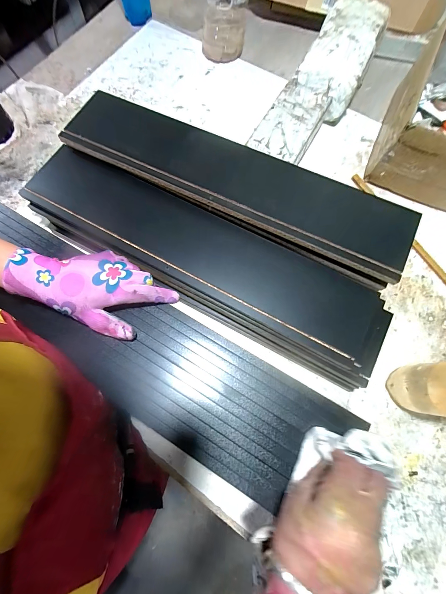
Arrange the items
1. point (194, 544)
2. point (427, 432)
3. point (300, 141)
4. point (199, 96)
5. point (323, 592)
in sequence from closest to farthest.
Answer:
1. point (323, 592)
2. point (427, 432)
3. point (300, 141)
4. point (199, 96)
5. point (194, 544)

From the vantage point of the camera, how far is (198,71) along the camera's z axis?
66.5cm

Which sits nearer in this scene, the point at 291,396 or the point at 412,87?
the point at 291,396

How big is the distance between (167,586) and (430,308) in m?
1.438

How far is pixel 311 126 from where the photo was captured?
1.700 ft

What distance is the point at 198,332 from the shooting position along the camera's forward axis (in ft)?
0.986

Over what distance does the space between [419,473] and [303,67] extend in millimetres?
744

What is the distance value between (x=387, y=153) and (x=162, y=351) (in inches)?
21.11

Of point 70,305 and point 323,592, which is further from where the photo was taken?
point 70,305

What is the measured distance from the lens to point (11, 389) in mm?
164

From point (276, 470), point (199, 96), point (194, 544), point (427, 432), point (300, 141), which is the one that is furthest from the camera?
point (194, 544)

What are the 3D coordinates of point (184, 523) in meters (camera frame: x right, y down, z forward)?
(-0.180, 1.007, 1.021)

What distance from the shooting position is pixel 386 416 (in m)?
0.422

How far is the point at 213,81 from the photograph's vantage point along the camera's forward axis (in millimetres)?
669

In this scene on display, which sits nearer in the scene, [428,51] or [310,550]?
[310,550]

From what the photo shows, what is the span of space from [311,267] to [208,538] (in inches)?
50.24

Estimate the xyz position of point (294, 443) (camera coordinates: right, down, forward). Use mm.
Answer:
(75, 162, 270)

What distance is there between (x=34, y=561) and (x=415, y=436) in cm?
50.7

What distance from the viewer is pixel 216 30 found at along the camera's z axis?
2.009 feet

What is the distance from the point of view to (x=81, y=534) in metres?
0.166

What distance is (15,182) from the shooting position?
0.515 metres

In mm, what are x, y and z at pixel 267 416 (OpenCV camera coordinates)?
(47, 137, 278)

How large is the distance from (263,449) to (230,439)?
0.037 metres
